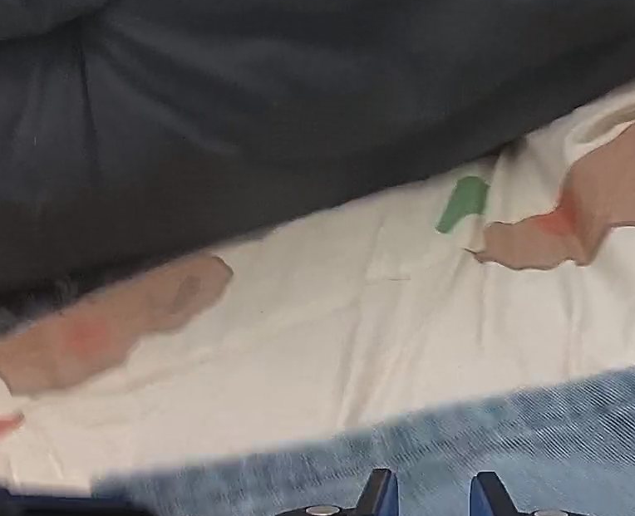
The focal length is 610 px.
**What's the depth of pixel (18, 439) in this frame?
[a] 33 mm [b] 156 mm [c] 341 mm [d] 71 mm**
[c]

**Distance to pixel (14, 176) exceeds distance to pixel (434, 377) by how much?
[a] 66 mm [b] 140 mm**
[b]

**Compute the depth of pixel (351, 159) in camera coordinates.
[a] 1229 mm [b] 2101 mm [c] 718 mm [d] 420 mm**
[d]

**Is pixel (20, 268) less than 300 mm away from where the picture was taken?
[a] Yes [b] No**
[b]

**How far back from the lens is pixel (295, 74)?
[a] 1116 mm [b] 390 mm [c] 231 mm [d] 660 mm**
[b]

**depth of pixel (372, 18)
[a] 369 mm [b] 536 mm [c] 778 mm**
[a]

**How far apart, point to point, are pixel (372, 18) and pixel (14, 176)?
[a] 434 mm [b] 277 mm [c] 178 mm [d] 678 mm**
[b]

